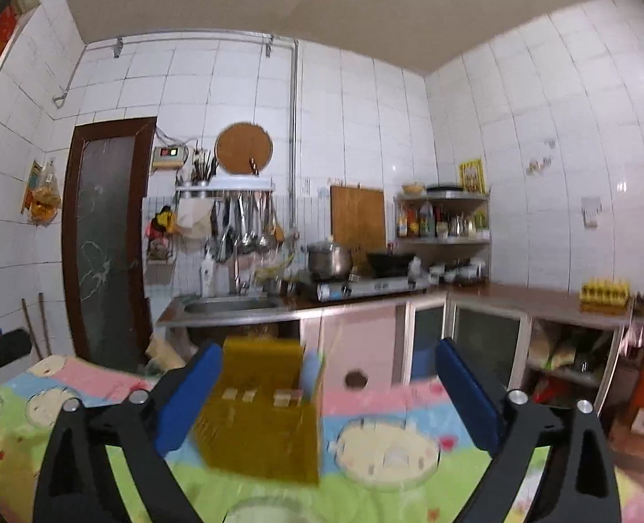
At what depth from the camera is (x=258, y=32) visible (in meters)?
1.492

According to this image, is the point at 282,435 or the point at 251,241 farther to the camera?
the point at 251,241

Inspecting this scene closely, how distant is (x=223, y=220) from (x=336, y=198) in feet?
2.486

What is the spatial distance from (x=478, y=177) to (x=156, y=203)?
7.436ft

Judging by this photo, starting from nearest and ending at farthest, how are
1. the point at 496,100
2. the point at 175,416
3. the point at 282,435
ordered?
1. the point at 175,416
2. the point at 282,435
3. the point at 496,100

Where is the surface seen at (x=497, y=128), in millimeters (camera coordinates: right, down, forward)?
(1314, -1002, 1572)

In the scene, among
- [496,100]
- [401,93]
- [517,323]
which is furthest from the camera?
[401,93]

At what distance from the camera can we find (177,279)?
4.806 ft

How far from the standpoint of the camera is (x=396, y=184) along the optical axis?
2047 mm

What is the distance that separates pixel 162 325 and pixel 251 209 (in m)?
0.870

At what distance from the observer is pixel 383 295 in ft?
4.630

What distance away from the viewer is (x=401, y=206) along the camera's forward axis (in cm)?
203.8

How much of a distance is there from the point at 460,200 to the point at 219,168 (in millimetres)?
1737

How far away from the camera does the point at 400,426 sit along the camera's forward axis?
1.123 feet

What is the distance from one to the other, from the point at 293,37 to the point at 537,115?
1.903 metres

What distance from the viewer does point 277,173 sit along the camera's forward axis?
5.491ft

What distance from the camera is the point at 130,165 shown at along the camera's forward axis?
4.304 feet

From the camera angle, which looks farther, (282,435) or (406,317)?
(406,317)

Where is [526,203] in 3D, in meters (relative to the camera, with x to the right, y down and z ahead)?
(1.384, -0.396, 1.446)

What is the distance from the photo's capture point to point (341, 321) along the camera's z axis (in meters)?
1.288

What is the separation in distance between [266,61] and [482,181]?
1.865 metres

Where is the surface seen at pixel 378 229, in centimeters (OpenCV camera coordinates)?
(40.6, -23.5, 195.0)
